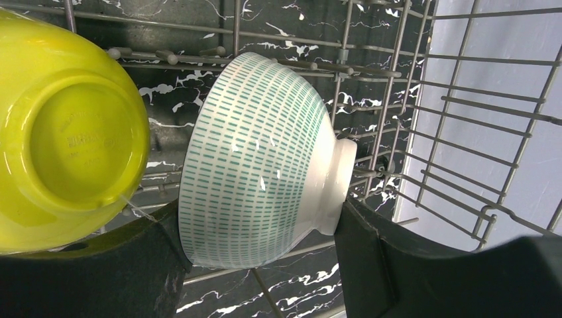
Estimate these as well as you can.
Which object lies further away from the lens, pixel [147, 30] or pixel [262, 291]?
Pixel [262, 291], by depth.
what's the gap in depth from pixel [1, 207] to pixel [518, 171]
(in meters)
By about 0.232 metres.
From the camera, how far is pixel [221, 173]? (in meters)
Its depth is about 0.104 metres.
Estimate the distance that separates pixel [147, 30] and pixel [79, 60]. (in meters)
Estimated: 0.130 metres.
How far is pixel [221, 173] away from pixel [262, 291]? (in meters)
Around 0.356 metres.
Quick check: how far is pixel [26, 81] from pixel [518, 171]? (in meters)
Best guess: 0.436 metres.
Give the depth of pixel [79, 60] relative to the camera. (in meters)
The camera is 0.118 metres from pixel [79, 60].
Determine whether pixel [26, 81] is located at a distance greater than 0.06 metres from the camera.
yep
